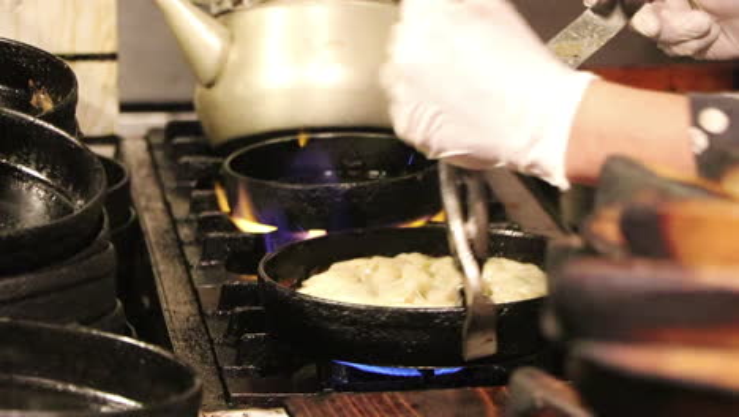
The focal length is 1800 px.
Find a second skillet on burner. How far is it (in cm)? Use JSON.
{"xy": [330, 182], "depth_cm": 172.7}
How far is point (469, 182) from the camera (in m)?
1.25
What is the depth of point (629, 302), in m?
0.88
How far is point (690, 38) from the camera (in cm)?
157.4
